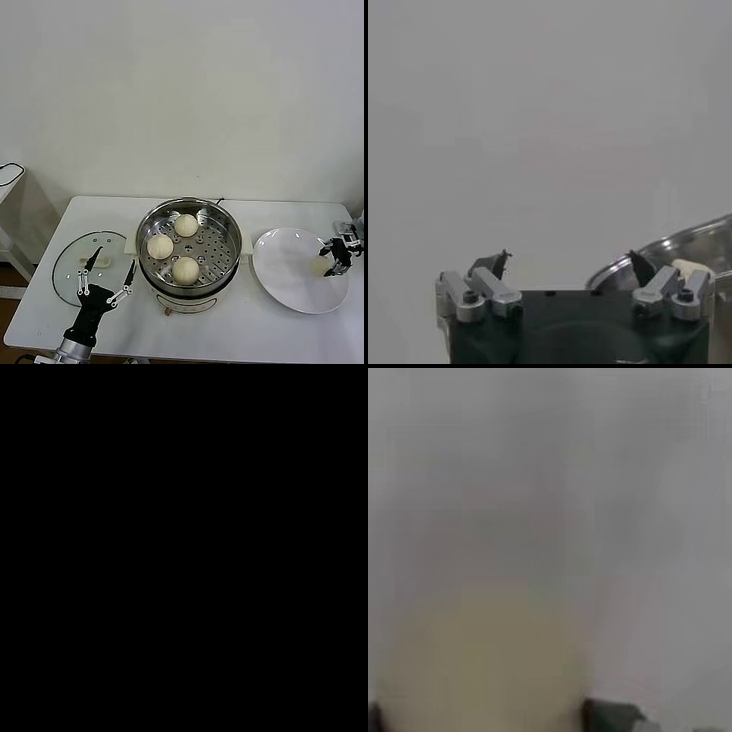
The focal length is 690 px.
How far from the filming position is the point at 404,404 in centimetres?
24.4

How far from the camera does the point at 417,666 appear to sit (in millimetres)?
224

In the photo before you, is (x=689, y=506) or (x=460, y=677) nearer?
(x=460, y=677)

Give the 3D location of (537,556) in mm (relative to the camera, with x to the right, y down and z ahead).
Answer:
(-5, 2, 251)

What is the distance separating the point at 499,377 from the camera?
0.827 feet

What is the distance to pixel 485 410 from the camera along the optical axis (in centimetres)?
25.1

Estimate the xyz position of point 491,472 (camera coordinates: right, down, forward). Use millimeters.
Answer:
(-22, -28, 250)

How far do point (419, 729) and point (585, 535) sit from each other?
0.092m

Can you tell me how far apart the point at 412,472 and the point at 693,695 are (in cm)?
13.0

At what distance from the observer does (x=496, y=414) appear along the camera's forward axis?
25.1cm

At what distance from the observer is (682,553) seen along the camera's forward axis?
26.2cm

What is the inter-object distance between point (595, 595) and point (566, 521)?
0.096ft

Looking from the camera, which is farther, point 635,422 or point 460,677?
point 635,422

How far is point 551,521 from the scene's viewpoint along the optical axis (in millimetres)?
254

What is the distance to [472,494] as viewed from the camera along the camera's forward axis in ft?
0.814

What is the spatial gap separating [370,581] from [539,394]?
92 millimetres

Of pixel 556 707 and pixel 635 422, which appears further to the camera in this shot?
pixel 635 422

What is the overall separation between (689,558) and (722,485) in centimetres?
3.0

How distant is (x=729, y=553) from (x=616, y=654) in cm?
5.6

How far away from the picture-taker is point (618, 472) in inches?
10.21

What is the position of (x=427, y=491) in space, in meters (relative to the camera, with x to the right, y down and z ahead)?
(-0.045, -0.021, 0.245)
